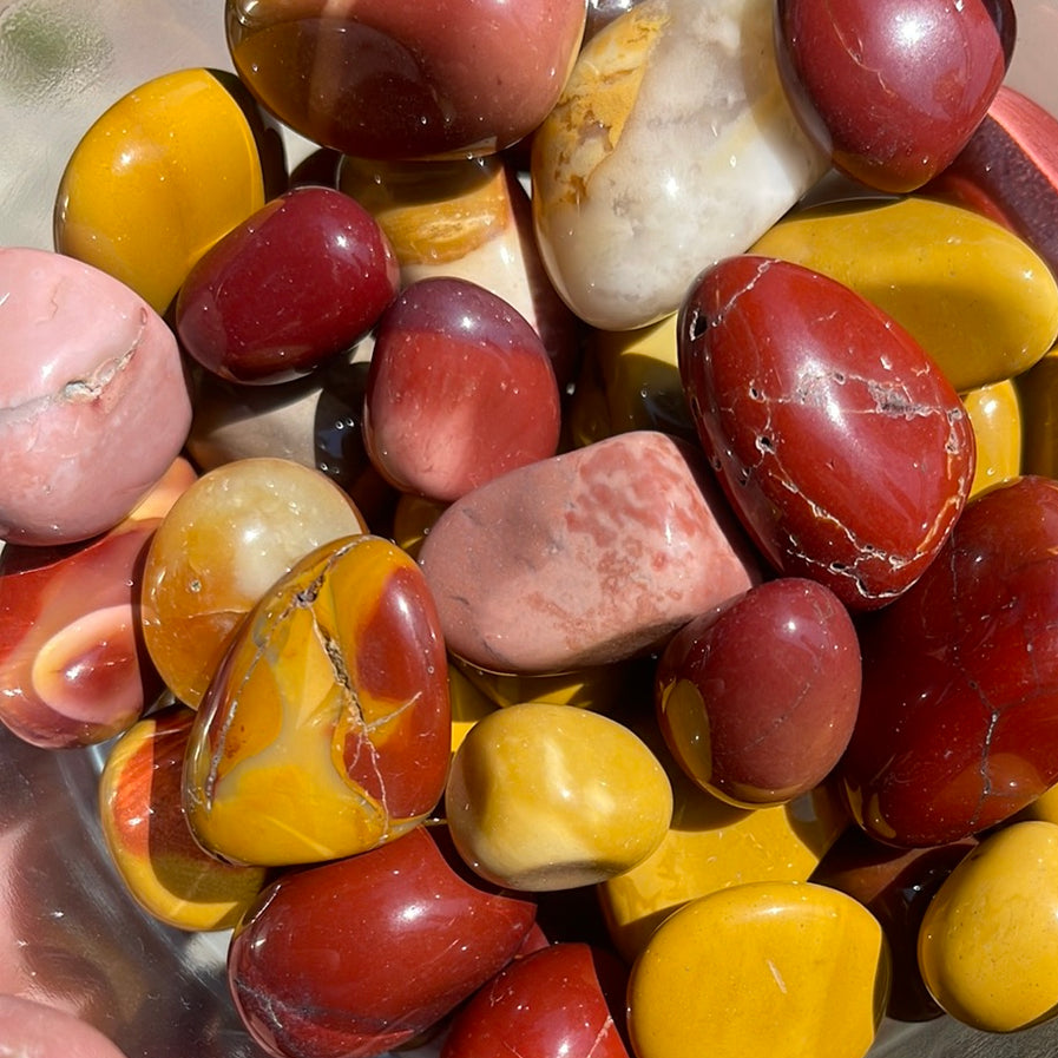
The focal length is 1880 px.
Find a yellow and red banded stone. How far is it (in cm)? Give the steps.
Position in the image: (324, 715)
Edge pixels: (254, 862), (400, 550)
Size in the image = sqrt((400 - 254)^2 + (862 - 550)^2) = 344 px
Physical size ≈ 2.6 cm
Distance = focal length * physical size / size in the image = 1880 * 2.6 / 344 = 14.2 cm
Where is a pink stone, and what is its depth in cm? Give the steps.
Position in the image: (585, 556)
Edge pixels: (434, 600), (730, 516)
Size in the image = sqrt((730 - 434)^2 + (600 - 516)^2) = 308 px
Physical size ≈ 2.4 cm
Distance = focal length * physical size / size in the image = 1880 * 2.4 / 308 = 14.6 cm
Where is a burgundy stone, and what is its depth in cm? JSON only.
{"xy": [996, 668], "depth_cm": 14.4}
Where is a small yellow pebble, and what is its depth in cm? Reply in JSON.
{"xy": [759, 998], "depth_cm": 14.8}
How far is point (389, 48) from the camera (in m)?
0.147
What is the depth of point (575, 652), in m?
0.149
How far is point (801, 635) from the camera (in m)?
0.140
